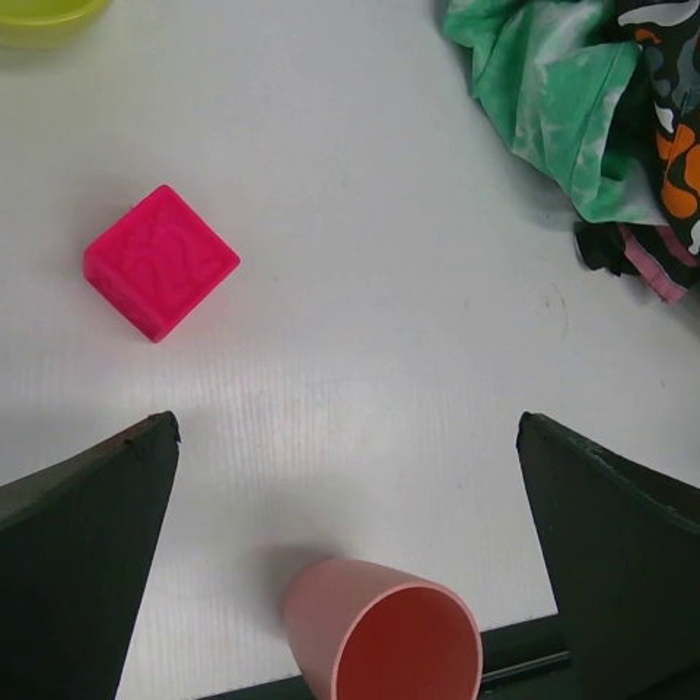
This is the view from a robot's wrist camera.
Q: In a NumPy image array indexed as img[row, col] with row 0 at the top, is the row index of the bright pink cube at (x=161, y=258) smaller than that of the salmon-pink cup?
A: Yes.
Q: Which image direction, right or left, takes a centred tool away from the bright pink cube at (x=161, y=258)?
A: Right.
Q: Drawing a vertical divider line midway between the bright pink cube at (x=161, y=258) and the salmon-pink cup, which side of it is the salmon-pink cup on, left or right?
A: Right.
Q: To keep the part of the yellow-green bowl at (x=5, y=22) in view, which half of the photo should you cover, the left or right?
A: Right.
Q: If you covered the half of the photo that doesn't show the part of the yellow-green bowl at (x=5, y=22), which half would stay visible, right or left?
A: Left.
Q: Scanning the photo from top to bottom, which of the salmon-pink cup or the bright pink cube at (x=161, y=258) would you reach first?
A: The bright pink cube.
